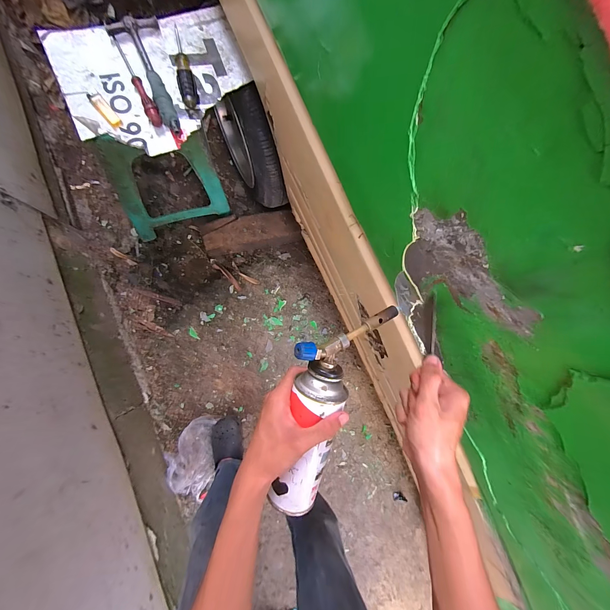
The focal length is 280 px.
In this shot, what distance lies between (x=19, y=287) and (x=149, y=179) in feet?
2.017

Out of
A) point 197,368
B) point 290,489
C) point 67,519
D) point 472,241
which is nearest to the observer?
point 472,241

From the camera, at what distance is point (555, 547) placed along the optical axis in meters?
0.338

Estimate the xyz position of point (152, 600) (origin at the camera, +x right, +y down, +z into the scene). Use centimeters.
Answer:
(-35.0, 67.6, 63.4)

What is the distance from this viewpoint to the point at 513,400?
30.1cm

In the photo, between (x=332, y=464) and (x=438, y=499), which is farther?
(x=332, y=464)

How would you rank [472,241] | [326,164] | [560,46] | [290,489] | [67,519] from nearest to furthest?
[560,46]
[472,241]
[290,489]
[326,164]
[67,519]

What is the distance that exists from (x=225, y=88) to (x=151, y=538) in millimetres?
1104

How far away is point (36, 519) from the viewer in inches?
17.61

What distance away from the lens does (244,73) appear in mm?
596

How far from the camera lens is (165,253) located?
100.3 cm

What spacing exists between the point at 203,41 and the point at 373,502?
1.471 metres

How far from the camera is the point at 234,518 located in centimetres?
27.8

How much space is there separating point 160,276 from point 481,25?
3.396 feet

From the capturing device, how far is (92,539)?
533 millimetres

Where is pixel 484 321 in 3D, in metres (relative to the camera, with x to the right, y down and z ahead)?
(0.189, 0.018, 0.291)

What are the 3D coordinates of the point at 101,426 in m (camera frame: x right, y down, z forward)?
(-0.486, 0.289, 0.659)

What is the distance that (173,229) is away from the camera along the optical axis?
1.010 m

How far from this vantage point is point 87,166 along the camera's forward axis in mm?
965

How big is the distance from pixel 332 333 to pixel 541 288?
87.4 cm

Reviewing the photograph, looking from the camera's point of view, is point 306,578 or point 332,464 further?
point 332,464

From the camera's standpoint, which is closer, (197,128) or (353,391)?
(197,128)

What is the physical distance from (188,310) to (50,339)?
1.366ft
